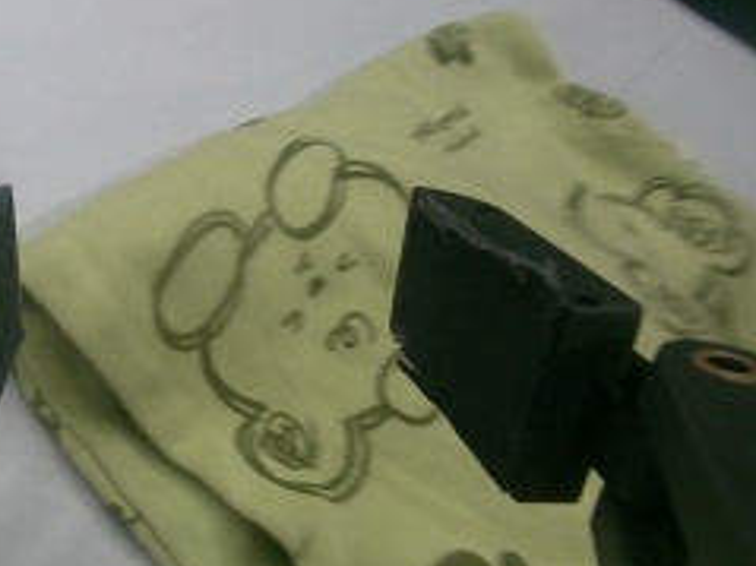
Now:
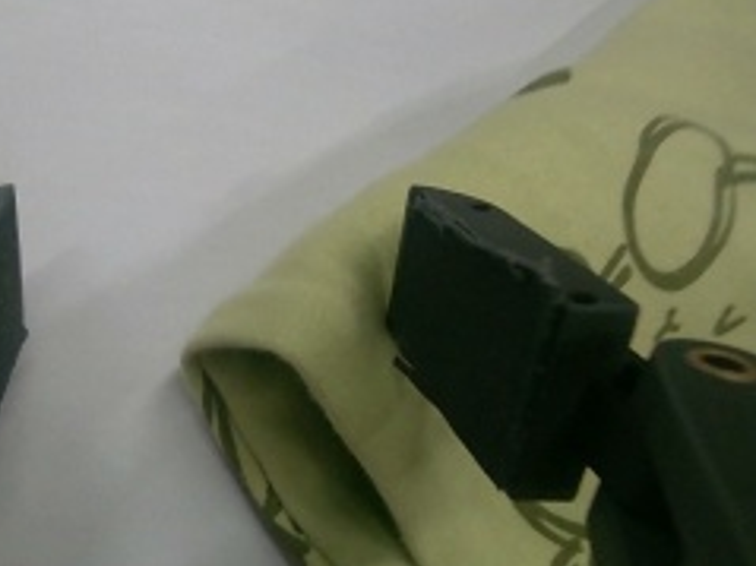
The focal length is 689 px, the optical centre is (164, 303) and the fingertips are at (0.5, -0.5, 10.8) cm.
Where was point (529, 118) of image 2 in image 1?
[221, 143]
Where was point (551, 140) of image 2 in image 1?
[223, 154]
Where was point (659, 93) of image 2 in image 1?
[315, 125]
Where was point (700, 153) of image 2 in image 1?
[323, 159]
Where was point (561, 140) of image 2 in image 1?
[229, 154]
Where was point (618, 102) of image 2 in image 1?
[282, 133]
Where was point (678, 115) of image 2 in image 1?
[316, 137]
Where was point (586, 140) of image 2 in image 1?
[243, 152]
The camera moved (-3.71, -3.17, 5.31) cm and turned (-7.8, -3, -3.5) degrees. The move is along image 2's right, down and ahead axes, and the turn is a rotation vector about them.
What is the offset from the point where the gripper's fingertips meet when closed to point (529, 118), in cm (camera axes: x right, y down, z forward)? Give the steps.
In image 1: (221, 143)
Lens distortion: small
With the camera's turn undone = (221, 143) rotated by (7.8, 3, 3.5) degrees = (274, 44)
Parallax in x = 274 − 529 = -255 px
Pixels from centre = 274 − 164 = 110 px
Depth = (focal length × move right − pixels from centre × move ahead) ÷ parallax = (689 × (-3.71) − 110 × 5.31) ÷ (-255) = (-2556.19 − 584.1) ÷ (-255) = -3140.29 ÷ (-255) = 12.3 cm
Right of the camera = (x − centre x) × depth ÷ focal length = (529 − 164) × 12.3 ÷ 689 = 6.5 cm
Down from the camera = (y − centre y) × depth ÷ focal length = (118 − 303) × 12.3 ÷ 689 = -3.3 cm
Offset = (right, down, depth) − fingertips = (6.5, -3.3, 12.3) − (0.5, -0.5, 10.8) = (6.0, -2.8, 1.5) cm
Would closing now pinch that exact spot? no
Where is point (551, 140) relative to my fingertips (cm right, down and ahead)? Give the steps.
In image 1: (223, 154)
Lens distortion: small
With the camera's turn undone = (223, 154) rotated by (7.8, 3, 3.5) degrees = (275, 56)
Parallax in x = 275 − 551 = -276 px
Pixels from centre = 275 − 164 = 111 px
Depth = (focal length × move right − pixels from centre × move ahead) ÷ parallax = (689 × (-3.71) − 111 × 5.31) ÷ (-276) = (-2556.19 − 589.41) ÷ (-276) = -3145.6 ÷ (-276) = 11.4 cm
Right of the camera = (x − centre x) × depth ÷ focal length = (551 − 164) × 11.4 ÷ 689 = 6.4 cm
Down from the camera = (y − centre y) × depth ÷ focal length = (140 − 303) × 11.4 ÷ 689 = -2.7 cm
Offset = (right, down, depth) − fingertips = (6.4, -2.7, 11.4) − (0.5, -0.5, 10.8) = (5.9, -2.2, 0.6) cm
Would closing now pinch that exact spot? no
